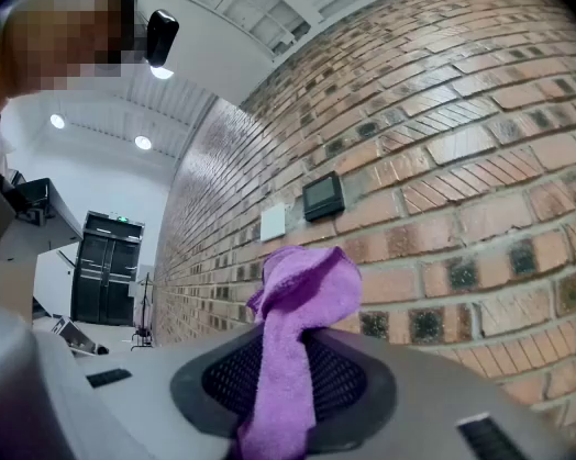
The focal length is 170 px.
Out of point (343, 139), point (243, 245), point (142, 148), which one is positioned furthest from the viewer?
point (142, 148)

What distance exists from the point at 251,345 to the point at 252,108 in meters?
1.128

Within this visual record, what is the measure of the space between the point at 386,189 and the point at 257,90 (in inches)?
44.12

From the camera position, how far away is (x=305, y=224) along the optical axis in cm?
36.8

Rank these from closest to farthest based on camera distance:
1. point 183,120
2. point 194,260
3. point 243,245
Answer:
point 243,245 → point 194,260 → point 183,120

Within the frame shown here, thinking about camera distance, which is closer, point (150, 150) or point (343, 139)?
point (343, 139)

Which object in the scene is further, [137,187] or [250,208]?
[137,187]

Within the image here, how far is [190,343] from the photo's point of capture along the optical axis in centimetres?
6.2

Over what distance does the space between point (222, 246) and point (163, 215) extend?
17.690ft

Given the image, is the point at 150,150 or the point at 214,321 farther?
the point at 150,150

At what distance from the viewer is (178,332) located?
99.0 centimetres

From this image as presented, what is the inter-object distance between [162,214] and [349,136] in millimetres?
5981

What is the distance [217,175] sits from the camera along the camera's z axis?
3.159 feet

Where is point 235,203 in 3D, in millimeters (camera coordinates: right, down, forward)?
(-213, -110, 660)

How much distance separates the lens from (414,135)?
233 mm

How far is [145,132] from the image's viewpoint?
3677 mm

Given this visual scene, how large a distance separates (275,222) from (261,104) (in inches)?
29.23

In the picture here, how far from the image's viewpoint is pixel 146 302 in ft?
8.090

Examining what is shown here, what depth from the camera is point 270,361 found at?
0.079m

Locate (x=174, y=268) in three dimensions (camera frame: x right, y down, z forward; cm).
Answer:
(-113.6, 36.9, 143.0)

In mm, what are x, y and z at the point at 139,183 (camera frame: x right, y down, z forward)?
(-4769, -1581, 4206)

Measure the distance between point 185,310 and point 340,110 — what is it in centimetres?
130.0

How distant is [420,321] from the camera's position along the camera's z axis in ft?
0.556
